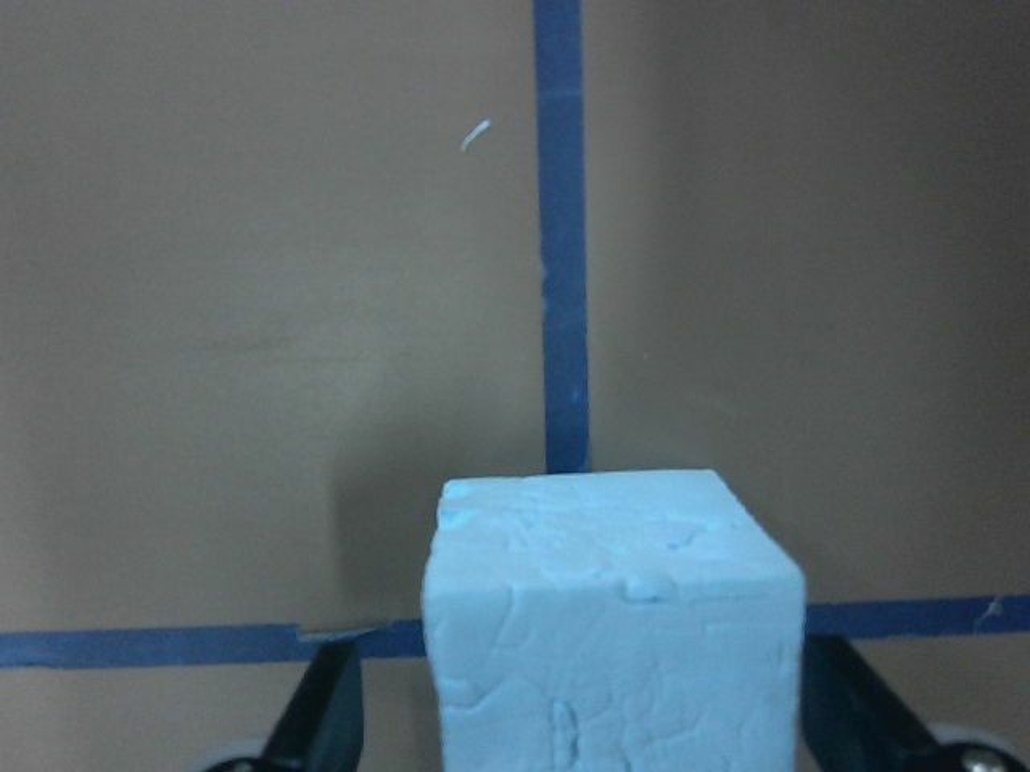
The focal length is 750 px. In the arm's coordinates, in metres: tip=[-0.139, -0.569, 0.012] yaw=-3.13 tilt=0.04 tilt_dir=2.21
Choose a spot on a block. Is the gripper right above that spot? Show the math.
Block: pixel (613, 615)
Going straight down, the gripper lands at: (570, 620)
Offset right in the image ~ 0.001 m
Offset up in the image ~ 0.030 m
Image right, in the arm's axes = (cos(yaw), sin(yaw)) = (cos(-3.13), sin(-3.13)) = (-1.000, -0.012)
Image up, in the arm's axes = (-sin(yaw), cos(yaw)) = (0.012, -1.000)
Move = offset right * image right + offset up * image up = 0.001 * (-1.000, -0.012) + 0.030 * (0.012, -1.000) = (-0.001, -0.030) m
Goal = tip + move = (-0.139, -0.569) + (-0.001, -0.030) = (-0.140, -0.599) m
Distance to move = sqrt((-0.001)**2 + (-0.030)**2) = 0.030 m
Lined up (within 0.02 m)? 0.030 >= 0.02, so no
